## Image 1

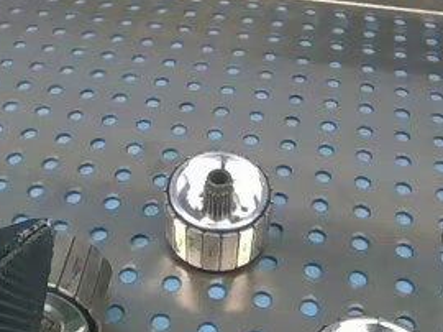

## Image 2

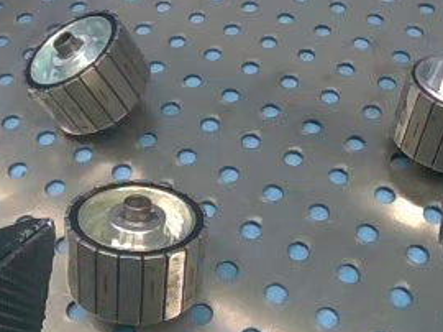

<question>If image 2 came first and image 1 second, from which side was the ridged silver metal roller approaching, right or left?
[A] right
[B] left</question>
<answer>B</answer>
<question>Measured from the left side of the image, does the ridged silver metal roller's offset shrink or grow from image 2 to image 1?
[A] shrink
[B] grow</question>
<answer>B</answer>
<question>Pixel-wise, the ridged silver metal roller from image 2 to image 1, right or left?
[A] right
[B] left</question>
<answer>A</answer>
